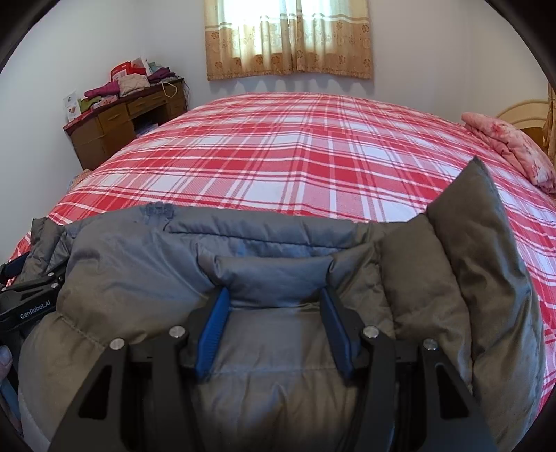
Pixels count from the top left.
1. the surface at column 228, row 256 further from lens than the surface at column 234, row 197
nope
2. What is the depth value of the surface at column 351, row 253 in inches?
4.7 inches
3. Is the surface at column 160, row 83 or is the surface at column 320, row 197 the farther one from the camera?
the surface at column 160, row 83
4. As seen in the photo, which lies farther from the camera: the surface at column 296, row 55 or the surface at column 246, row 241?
the surface at column 296, row 55
